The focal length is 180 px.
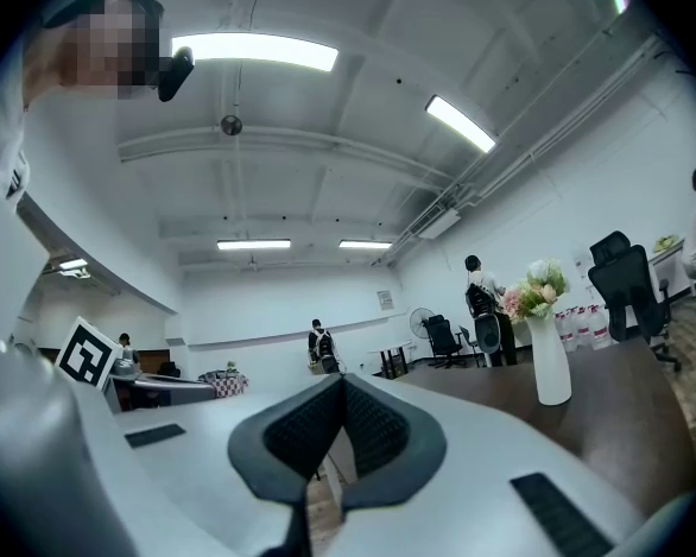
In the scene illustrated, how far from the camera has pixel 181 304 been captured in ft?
9.342

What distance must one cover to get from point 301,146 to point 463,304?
398.7cm

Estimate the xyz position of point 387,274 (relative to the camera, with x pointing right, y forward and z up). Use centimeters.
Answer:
(115.5, 513.4, 10.3)

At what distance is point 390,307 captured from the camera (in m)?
4.772

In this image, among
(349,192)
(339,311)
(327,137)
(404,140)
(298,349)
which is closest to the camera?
(327,137)

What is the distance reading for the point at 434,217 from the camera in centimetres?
314.1

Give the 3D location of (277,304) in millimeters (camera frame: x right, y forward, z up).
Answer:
(-1533, 3717, -566)

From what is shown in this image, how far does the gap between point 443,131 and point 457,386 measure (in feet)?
10.525

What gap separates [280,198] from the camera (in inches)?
106.66

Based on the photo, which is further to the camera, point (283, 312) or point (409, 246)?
point (409, 246)

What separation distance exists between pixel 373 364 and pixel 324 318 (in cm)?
162.1

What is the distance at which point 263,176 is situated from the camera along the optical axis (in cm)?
223.4

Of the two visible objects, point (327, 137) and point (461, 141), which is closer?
point (327, 137)

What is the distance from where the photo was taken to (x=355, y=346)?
4.078 m

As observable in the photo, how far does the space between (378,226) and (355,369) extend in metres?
3.356

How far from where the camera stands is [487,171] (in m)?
2.473

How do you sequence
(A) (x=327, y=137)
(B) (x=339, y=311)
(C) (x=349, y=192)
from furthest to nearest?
1. (B) (x=339, y=311)
2. (C) (x=349, y=192)
3. (A) (x=327, y=137)

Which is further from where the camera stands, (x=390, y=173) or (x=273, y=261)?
(x=273, y=261)

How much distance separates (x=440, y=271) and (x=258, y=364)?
4.406 m

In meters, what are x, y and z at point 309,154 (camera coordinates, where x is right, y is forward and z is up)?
(-0.493, 2.026, 1.594)

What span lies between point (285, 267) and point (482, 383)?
4086mm

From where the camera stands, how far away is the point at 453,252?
11.615 ft

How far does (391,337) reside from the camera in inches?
176.15
